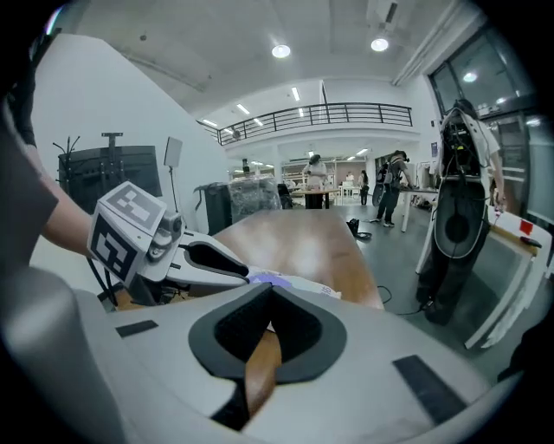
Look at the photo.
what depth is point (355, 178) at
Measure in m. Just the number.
4.872
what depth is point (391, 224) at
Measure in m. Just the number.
2.020
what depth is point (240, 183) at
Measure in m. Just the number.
1.435
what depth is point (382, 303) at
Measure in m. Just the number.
0.171
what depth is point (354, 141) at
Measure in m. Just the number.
3.793
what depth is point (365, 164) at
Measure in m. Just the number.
4.653
